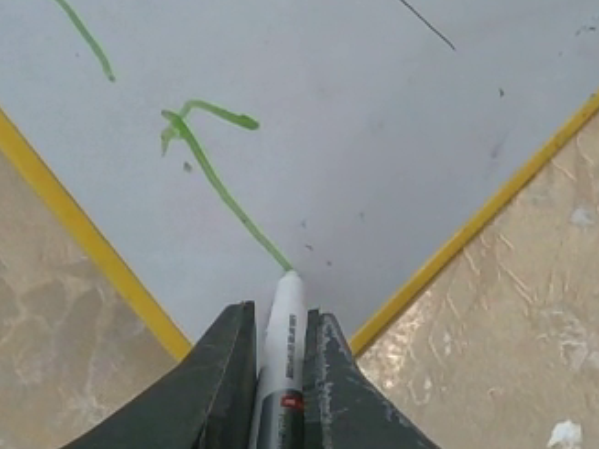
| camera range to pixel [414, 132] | 203 millimetres |
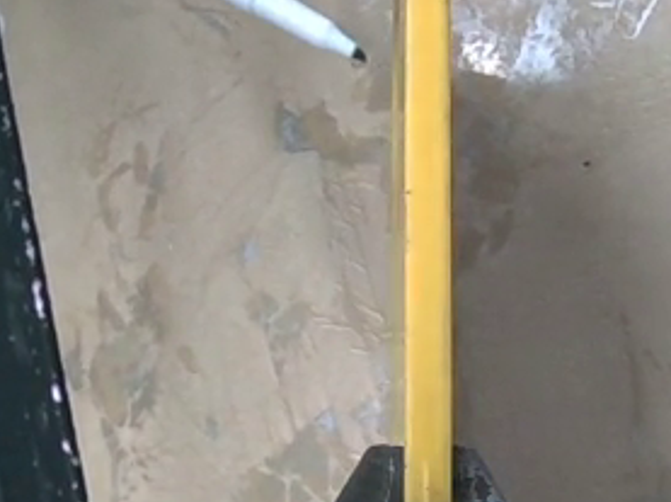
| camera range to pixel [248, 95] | 388 millimetres |
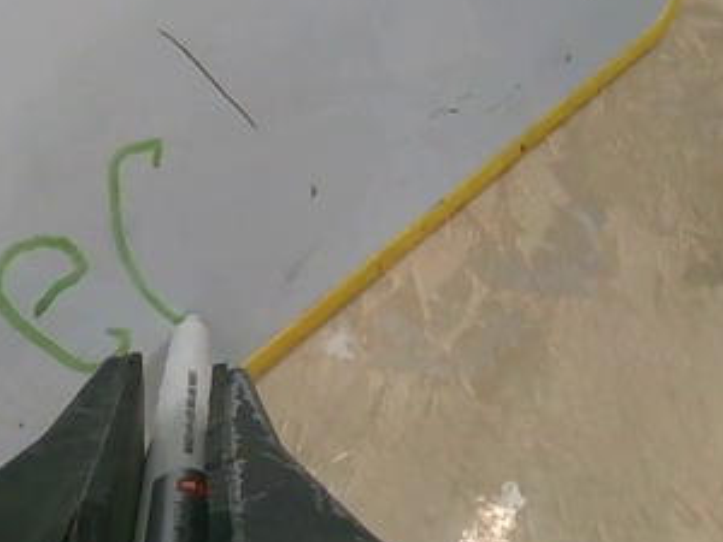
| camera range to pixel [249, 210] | 204 millimetres |
